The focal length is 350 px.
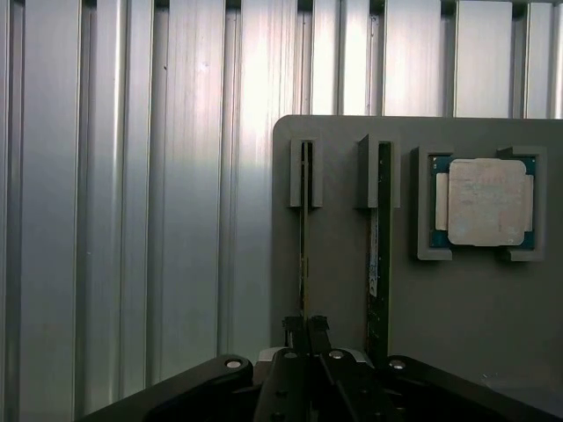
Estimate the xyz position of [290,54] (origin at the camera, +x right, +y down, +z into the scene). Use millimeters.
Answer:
(6, -90, 191)

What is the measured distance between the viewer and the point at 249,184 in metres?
0.190

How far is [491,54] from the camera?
0.625 ft

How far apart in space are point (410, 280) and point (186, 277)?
12.1 cm

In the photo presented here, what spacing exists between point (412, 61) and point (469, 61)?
0.105 feet

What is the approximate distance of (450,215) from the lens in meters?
0.170

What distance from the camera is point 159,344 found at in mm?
192

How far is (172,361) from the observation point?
0.192m

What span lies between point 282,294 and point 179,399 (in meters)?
0.108

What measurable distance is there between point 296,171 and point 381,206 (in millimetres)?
43

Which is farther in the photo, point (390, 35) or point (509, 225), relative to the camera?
point (390, 35)

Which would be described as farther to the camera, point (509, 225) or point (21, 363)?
point (21, 363)

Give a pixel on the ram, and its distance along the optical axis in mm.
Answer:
[305, 255], 174 mm

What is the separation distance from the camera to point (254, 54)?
19.1cm

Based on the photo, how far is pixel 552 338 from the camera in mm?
183

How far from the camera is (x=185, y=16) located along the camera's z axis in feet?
0.630

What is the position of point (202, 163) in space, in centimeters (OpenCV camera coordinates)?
(-4.3, -2.9, 19.1)

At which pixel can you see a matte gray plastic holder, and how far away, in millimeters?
(475,334), 183 millimeters

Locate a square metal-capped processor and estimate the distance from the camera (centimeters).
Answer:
(488, 200), 17.0 centimeters
